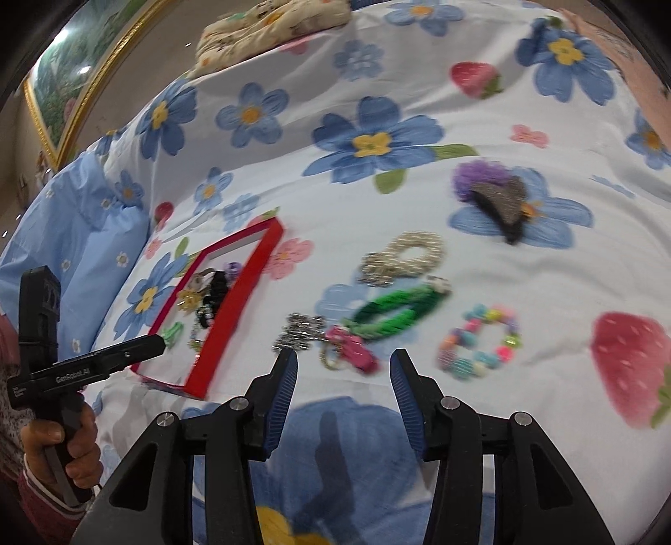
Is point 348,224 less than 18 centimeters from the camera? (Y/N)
N
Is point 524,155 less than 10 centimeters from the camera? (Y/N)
N
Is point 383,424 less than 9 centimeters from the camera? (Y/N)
N
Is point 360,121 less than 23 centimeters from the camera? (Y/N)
N
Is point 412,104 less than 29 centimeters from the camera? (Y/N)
N
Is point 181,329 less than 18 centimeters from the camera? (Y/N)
N
